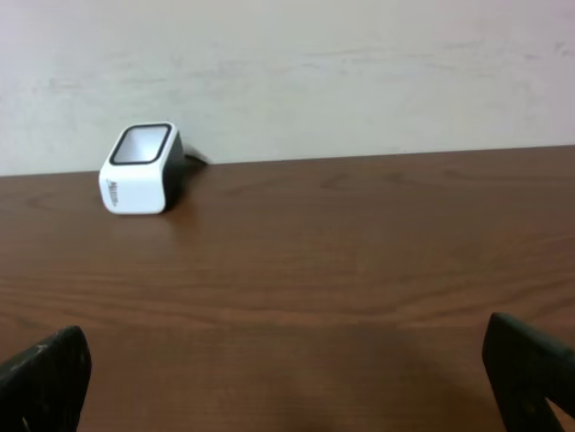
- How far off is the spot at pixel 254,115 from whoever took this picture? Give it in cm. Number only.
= 57.7
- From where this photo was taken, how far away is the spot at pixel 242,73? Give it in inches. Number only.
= 21.5
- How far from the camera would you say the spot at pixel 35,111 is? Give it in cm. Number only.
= 59.4
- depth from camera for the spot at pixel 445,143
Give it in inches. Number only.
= 22.8
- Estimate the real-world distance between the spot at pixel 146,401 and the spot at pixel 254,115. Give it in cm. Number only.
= 41.8
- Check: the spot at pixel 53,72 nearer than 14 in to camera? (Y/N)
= N
